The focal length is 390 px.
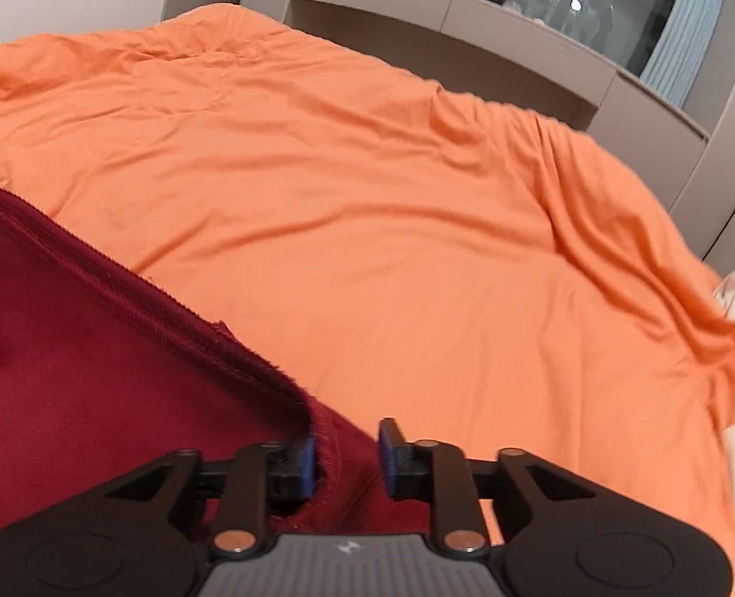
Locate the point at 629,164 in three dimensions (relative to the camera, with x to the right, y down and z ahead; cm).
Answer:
(105.5, -56.5, 125.9)

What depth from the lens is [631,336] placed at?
412 mm

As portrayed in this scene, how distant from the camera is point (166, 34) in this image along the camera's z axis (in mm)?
759

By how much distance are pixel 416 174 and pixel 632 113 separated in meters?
1.271

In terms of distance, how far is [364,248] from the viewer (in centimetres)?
37.8

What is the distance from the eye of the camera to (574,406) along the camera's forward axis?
0.284m

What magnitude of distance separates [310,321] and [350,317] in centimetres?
3.3

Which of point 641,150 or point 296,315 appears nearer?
point 296,315

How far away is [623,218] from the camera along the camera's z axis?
52.6cm

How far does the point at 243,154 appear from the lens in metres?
0.454

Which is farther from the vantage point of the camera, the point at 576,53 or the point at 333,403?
the point at 576,53

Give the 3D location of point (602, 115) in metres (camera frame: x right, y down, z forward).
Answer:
(0.918, -0.734, 1.213)

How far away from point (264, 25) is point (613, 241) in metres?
1.073

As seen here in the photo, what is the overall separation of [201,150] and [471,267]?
1.180ft

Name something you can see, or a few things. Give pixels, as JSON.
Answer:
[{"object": "window", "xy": [584, 26]}, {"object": "garment", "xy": [83, 368]}]

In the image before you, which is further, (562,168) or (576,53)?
(576,53)

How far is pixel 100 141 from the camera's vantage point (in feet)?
1.346

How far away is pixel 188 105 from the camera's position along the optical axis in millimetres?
582
